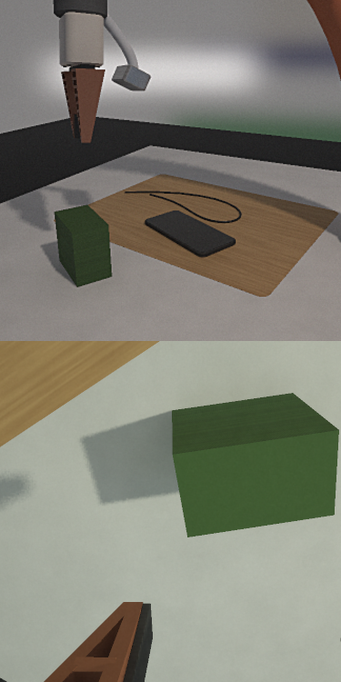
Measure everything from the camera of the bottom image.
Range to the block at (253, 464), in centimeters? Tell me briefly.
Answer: The block at (253, 464) is at a depth of 17.8 cm.
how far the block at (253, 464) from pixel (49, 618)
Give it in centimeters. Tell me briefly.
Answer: Measured point to point, the block at (253, 464) and pixel (49, 618) are 24.6 cm apart.
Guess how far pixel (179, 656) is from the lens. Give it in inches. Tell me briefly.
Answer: Pixel (179, 656) lies at roughly 14.4 in from the camera.
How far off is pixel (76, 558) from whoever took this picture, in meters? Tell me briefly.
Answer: Pixel (76, 558) sits 0.305 m from the camera.
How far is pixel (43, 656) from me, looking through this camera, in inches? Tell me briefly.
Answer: From where the picture was taken, pixel (43, 656) is about 14.3 in away.
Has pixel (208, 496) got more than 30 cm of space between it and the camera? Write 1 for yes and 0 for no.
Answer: 0
